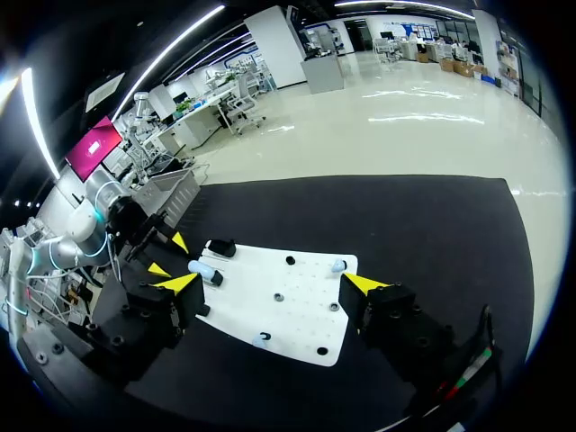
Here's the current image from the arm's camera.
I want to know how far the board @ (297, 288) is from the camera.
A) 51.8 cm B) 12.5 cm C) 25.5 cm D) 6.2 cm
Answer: C
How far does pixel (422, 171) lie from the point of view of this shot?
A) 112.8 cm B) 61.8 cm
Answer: A
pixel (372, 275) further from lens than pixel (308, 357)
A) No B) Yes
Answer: B
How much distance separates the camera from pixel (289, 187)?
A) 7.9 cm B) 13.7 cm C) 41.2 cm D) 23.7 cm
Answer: C
